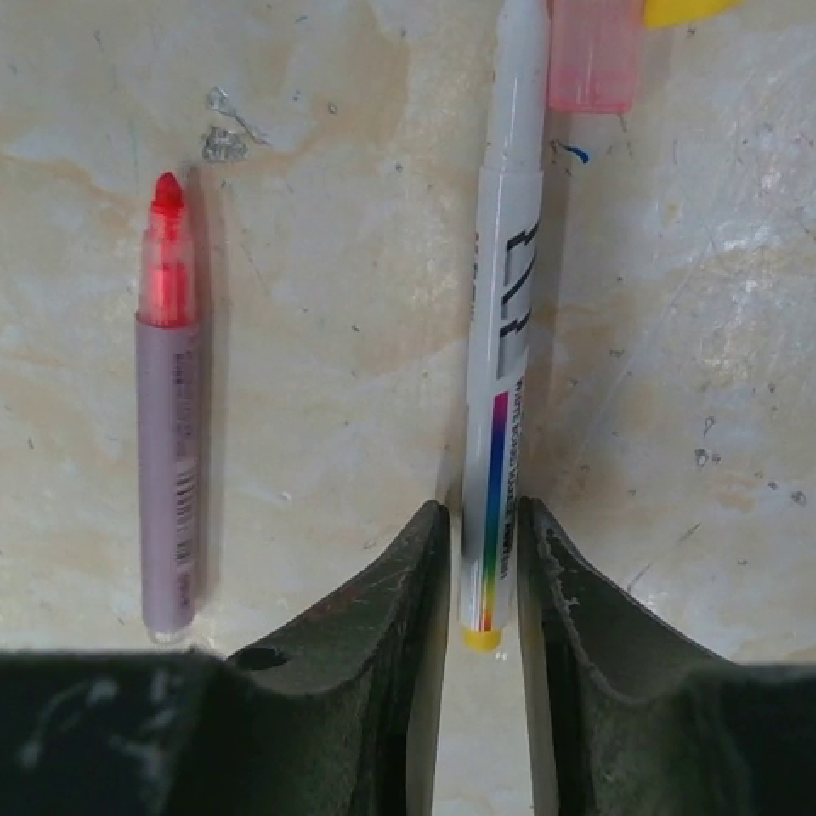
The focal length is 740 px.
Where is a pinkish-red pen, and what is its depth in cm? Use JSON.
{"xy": [169, 424], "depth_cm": 14.2}
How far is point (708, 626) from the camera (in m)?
0.160
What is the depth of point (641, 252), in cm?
12.3
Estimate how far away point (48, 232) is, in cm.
13.3
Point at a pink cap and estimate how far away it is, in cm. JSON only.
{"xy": [592, 34], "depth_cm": 10.8}
